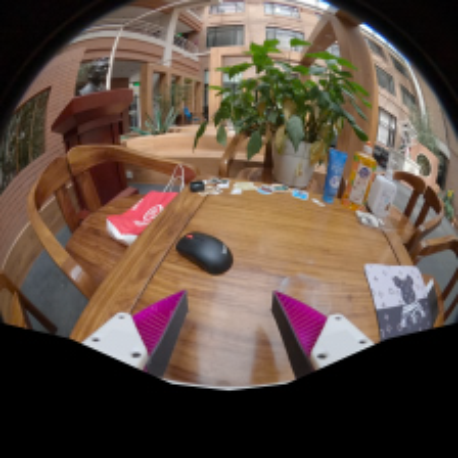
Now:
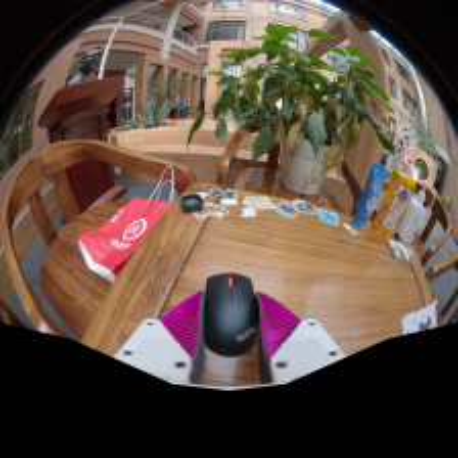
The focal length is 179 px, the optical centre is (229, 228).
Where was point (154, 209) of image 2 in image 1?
[168, 197]
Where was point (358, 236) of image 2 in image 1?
[326, 208]
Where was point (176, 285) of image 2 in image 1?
[185, 227]
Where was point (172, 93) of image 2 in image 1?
[177, 99]
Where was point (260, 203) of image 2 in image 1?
[246, 186]
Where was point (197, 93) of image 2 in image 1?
[200, 99]
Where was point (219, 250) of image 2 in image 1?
[214, 211]
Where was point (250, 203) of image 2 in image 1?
[238, 186]
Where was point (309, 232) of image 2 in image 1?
[280, 202]
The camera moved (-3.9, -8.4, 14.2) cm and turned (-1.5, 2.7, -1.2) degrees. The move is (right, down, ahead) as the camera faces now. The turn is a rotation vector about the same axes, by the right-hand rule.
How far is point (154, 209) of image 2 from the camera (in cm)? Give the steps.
Same point in image 1: (168, 197)
Lens distortion: too large to triangulate
Estimated depth ≈ 51.1 cm
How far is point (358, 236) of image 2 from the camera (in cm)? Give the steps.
Same point in image 1: (326, 208)
Lens distortion: too large to triangulate
Estimated depth ≈ 32.4 cm
